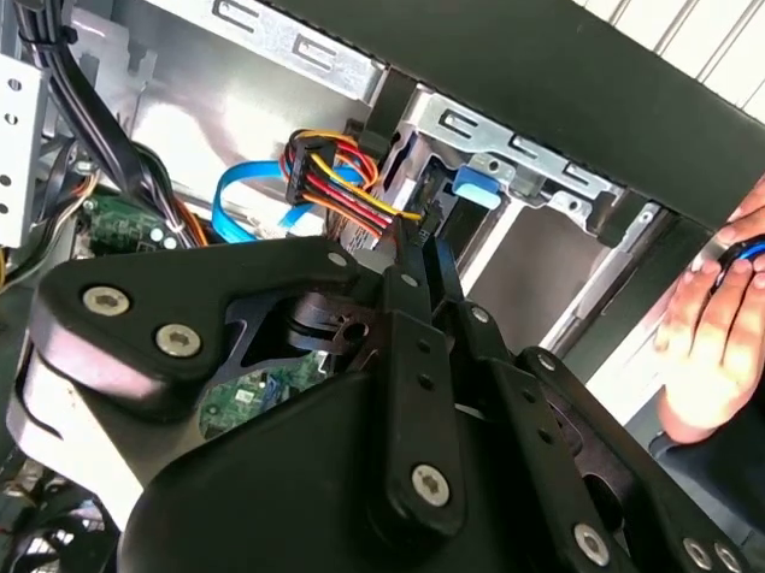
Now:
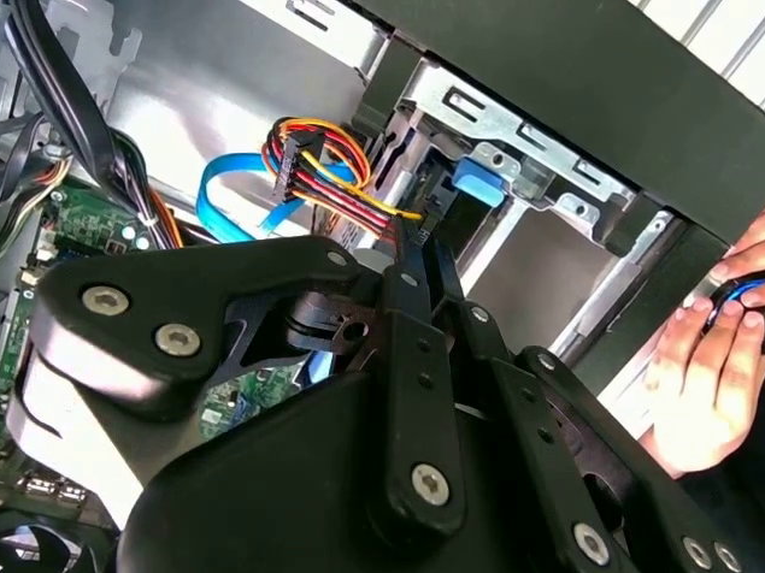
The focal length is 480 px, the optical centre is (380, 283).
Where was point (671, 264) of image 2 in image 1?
[659, 251]
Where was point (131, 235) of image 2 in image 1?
[159, 236]
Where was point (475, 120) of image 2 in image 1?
[469, 137]
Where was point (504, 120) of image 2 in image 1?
[496, 135]
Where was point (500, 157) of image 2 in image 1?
[496, 163]
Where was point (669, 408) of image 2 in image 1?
[679, 368]
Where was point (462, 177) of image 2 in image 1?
[460, 185]
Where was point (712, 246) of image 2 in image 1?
[697, 233]
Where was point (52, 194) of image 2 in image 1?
[84, 203]
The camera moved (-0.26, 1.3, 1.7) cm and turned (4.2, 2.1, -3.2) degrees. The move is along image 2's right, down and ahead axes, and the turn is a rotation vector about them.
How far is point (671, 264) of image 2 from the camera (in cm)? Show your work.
Match in image 1: (659, 251)
Lens distortion: small
With the camera's turn undone = (659, 251) rotated by (-4.2, -2.1, 3.2) degrees = (636, 301)
Shift in y = 301 − 264 = 37 px
Pixels from centre = 301 − 283 = 18 px
Depth = (focal length × move down − pixels from centre × move ahead) / shift = (480 × 1.3 − 18 × 1.7) / 37 = (624 − 30.6) / 37 = 593.4 / 37 = 16.0 cm
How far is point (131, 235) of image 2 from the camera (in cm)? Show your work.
Match in image 1: (159, 236)
Lens distortion: small
With the camera's turn undone = (159, 236) rotated by (-4.2, -2.1, 3.2) degrees = (141, 258)
Shift in y = 258 − 235 = 23 px
Pixels from centre = 258 − 283 = -25 px
Depth = (focal length × move down − pixels from centre × move ahead) / shift = (480 × 1.3 − (-25) × 1.7) / 23 = (624 − (-42.5)) / 23 = 666.5 / 23 = 29.0 cm
